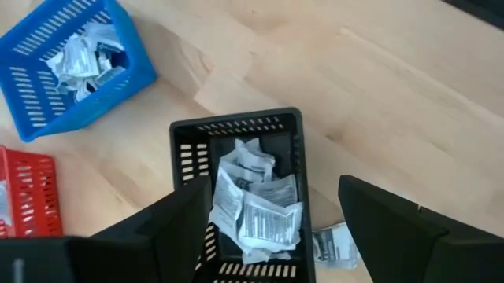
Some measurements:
how much distance between gripper fingers and the black basket at x=235, y=129
Give it in metres. Digits only.

0.133

